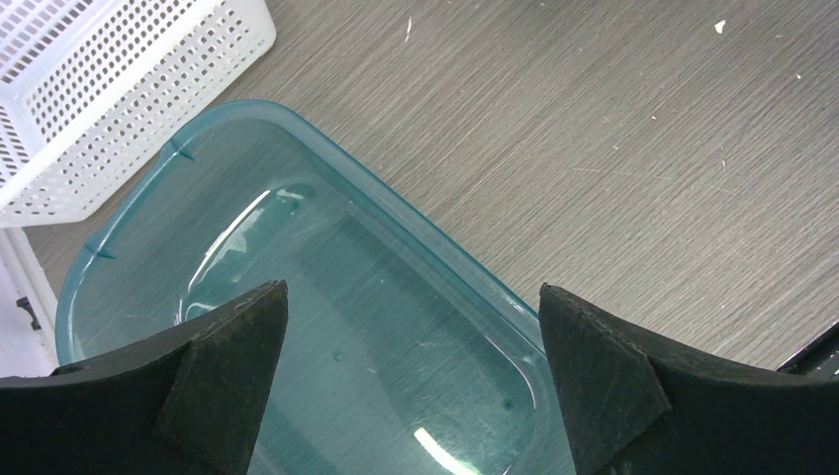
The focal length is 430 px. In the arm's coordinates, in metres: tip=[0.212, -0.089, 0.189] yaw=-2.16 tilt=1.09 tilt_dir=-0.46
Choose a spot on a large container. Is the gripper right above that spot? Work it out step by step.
Large container: at (412, 393)
Spot straight below the gripper: (474, 311)
Gap right in the image ≈ -0.049 m
Gap up in the image ≈ -0.060 m
Image right, in the arm's axes = (cos(yaw), sin(yaw)) = (cos(-2.16), sin(-2.16)) = (-0.556, -0.831)
Image up, in the arm's axes = (-sin(yaw), cos(yaw)) = (0.831, -0.556)
Move = gap right × image right + gap up × image up = -0.049 × (-0.556, -0.831) + (-0.060) × (0.831, -0.556) = (-0.023, 0.074) m
Target = tip + move = (0.212, -0.089) + (-0.023, 0.074) = (0.189, -0.015) m
Length of the move = √((-0.023)² + 0.074²) = 0.077 m
Lined up (within 0.02 m)? 0.077 ≥ 0.02, so no
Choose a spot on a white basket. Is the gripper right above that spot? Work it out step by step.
White basket: at (71, 133)
Spot straight below the gripper: (474, 311)
Gap right in the image ≈ -0.276 m
Gap up in the image ≈ 0.126 m
Image right, in the arm's axes = (cos(yaw), sin(yaw)) = (cos(-2.16), sin(-2.16)) = (-0.556, -0.831)
Image up, in the arm's axes = (-sin(yaw), cos(yaw)) = (0.831, -0.556)
Move = gap right × image right + gap up × image up = -0.276 × (-0.556, -0.831) + 0.126 × (0.831, -0.556) = (0.258, 0.159) m
Target = tip + move = (0.212, -0.089) + (0.258, 0.159) = (0.470, 0.070) m
Length of the move = √(0.258² + 0.159²) = 0.303 m
Lined up (within 0.02 m)? 0.303 ≥ 0.02, so no
